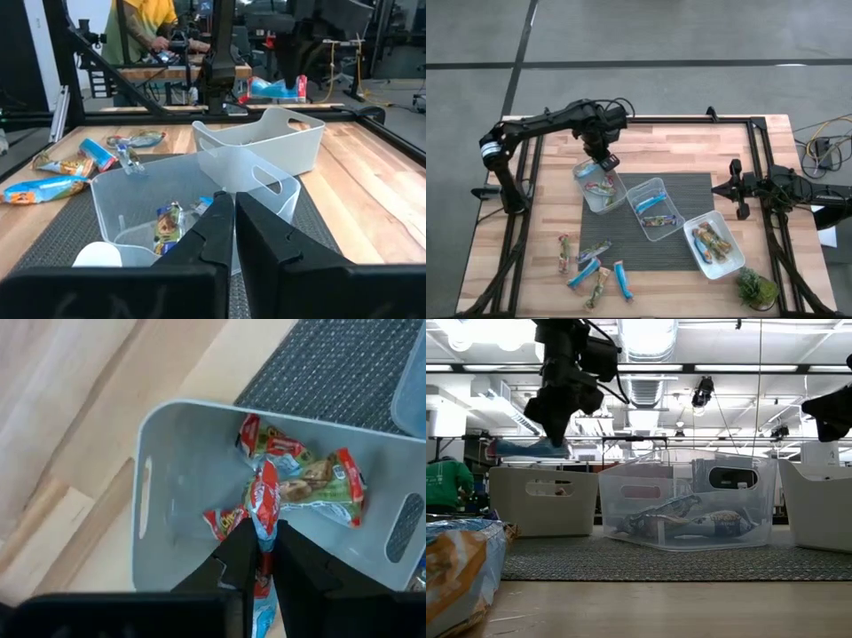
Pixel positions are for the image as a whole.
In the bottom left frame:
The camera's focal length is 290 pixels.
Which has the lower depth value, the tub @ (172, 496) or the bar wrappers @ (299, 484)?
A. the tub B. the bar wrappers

B. the bar wrappers

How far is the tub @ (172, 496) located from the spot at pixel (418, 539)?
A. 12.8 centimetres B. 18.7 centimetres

B. 18.7 centimetres

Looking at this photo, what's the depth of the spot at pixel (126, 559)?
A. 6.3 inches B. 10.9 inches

B. 10.9 inches

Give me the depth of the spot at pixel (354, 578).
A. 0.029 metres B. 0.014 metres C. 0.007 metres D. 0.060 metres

D. 0.060 metres

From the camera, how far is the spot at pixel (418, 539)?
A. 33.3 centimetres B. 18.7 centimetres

B. 18.7 centimetres

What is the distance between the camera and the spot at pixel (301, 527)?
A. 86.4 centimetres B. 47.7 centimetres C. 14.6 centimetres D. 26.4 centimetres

D. 26.4 centimetres

